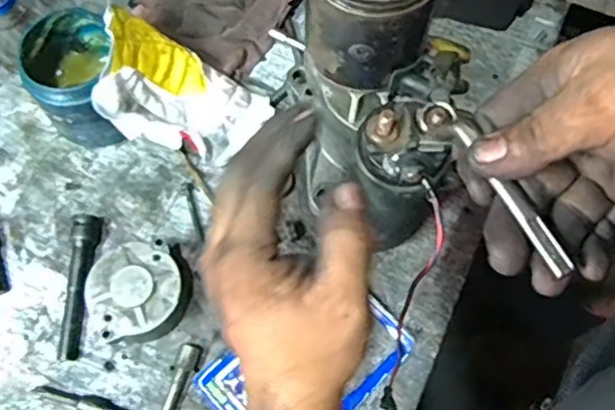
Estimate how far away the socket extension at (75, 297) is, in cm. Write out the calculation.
Edge pixels: (88, 214), (70, 361)
Real size ≈ 13.1 cm
Size in the image = √((88 - 70)² + (361 - 214)²) = 148 px
Focal length ≈ 640 px
Distance = focal length × real size / size in the image = 640 × 13.1 / 148 = 56.6 cm
